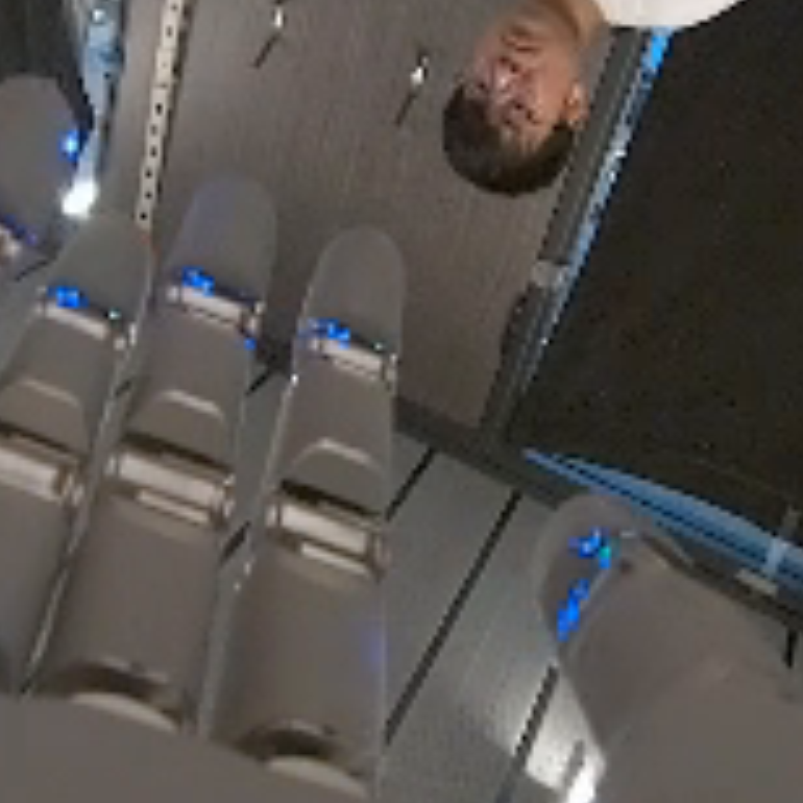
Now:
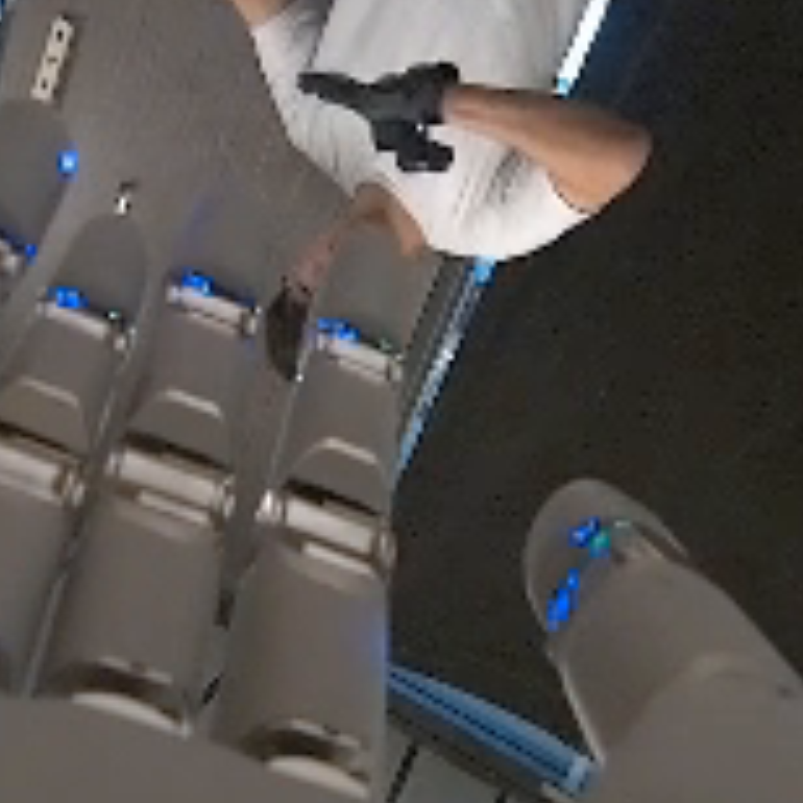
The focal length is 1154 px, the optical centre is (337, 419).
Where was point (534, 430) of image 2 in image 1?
[730, 201]
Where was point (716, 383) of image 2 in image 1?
out of view
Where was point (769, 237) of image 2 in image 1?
out of view
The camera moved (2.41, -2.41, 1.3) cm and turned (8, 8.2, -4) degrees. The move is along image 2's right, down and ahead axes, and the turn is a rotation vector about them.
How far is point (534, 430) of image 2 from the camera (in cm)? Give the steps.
Match in image 1: (730, 201)
Lens distortion: small, but non-square pixels can throw off triangulation
Depth by eye: about 201.9 cm
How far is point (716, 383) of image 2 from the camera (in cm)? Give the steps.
Match in image 1: out of view, so can't triangulate
Depth by eye: about 190.8 cm
